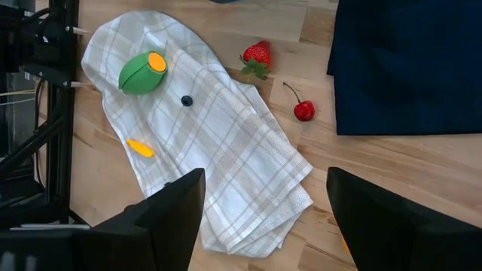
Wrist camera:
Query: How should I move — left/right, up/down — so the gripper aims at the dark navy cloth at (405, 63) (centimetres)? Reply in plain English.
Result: Aiming the tool tip at the dark navy cloth without moving forward requires 13.5 cm to the right and 3.9 cm up.
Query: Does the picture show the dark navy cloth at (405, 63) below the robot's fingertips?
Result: No.
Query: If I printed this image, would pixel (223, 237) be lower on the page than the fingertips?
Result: Yes.
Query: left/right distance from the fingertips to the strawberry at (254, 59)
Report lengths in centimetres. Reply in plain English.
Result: With respect to the gripper tips, the lateral displacement of the strawberry at (254, 59) is 0.1 cm to the left.
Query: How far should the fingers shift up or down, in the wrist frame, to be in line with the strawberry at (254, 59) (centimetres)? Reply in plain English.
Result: Measured in the wrist cam image, the strawberry at (254, 59)'s vertical distance from the end effector's aim line is 4.0 cm up.
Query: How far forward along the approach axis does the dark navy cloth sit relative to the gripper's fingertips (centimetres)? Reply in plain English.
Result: The dark navy cloth lies ahead of the gripper tips, along the gripper axis, by 13.6 cm.
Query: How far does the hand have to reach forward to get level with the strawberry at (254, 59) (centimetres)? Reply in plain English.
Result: The forward distance from the fingertips along the approach axis to the strawberry at (254, 59) is 18.9 cm.
